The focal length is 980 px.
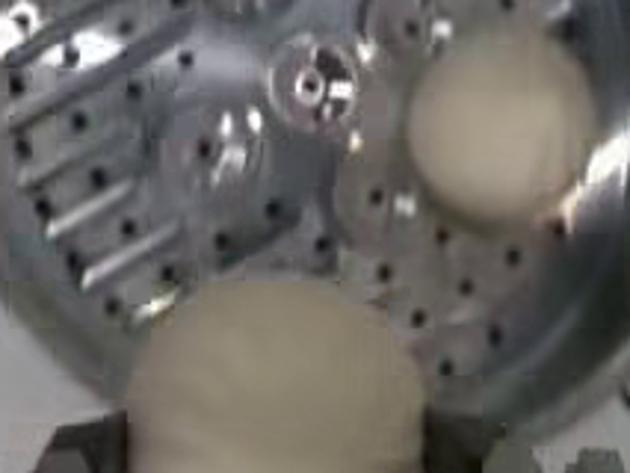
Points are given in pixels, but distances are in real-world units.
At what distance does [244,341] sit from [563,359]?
174mm

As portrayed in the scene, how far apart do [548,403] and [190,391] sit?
157mm

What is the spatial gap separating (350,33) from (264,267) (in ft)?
0.342

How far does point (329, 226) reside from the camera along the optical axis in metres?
0.401

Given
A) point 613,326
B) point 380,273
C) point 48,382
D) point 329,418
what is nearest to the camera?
point 329,418

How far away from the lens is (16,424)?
0.503m

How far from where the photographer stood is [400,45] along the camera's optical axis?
0.412 metres

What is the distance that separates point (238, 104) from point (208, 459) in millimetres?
195

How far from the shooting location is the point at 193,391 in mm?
238

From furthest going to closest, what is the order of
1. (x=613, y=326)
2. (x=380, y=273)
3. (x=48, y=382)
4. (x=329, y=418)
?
(x=48, y=382) → (x=380, y=273) → (x=613, y=326) → (x=329, y=418)

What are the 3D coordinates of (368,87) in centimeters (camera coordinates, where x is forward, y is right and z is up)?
(40.8, 2.1, 6.2)

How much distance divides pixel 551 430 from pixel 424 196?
115mm

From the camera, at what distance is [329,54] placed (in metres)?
0.406

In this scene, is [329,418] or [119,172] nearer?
[329,418]

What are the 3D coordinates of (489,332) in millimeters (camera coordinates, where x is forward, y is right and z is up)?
(406, 71, -39)

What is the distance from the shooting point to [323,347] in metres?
0.242

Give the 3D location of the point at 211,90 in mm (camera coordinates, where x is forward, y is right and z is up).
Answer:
(395, -43, 60)

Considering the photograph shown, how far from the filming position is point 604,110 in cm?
40.4

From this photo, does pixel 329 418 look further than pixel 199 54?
No

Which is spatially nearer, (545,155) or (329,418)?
(329,418)

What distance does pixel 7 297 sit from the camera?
30.1 centimetres

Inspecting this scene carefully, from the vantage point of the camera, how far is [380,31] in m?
0.411

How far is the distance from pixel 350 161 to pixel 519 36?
0.085 meters
